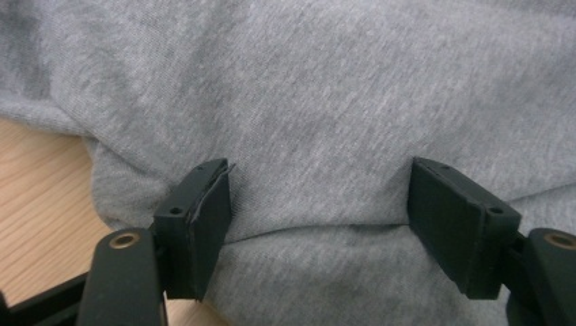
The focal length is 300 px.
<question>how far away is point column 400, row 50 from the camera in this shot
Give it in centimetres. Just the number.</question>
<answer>9.3</answer>
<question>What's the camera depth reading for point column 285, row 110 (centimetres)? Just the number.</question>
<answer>9.1</answer>
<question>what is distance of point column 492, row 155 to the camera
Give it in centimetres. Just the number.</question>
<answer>9.2</answer>
